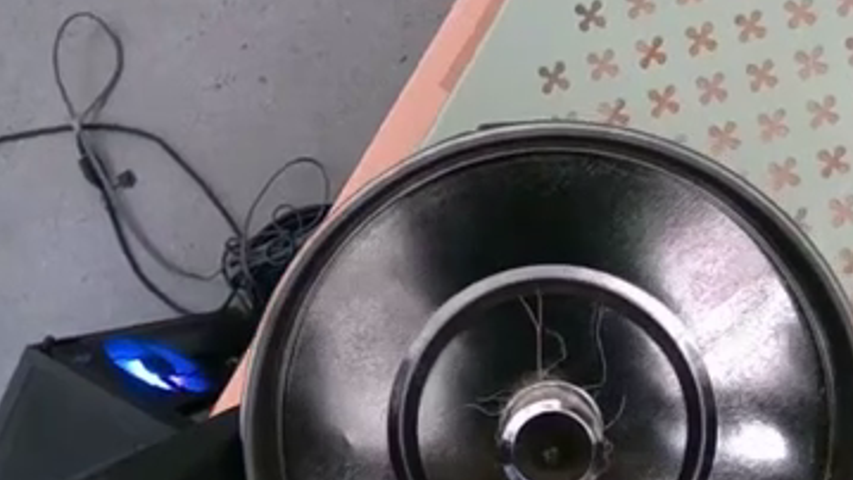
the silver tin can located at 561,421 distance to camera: 9 centimeters
